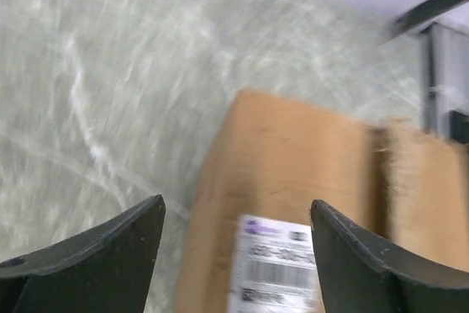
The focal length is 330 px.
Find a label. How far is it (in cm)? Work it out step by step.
Pixel: (273, 284)
Edges: (230, 290), (317, 295)
Apparent size = sqrt((317 - 230)**2 + (295 - 290)**2) = 87 px
Physical size ~ 5.0 cm
Depth = focal length * physical size / apparent size = 330 * 5.0 / 87 = 19.0 cm
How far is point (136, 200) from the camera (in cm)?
35.7
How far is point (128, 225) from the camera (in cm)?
10.8
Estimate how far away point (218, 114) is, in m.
0.419
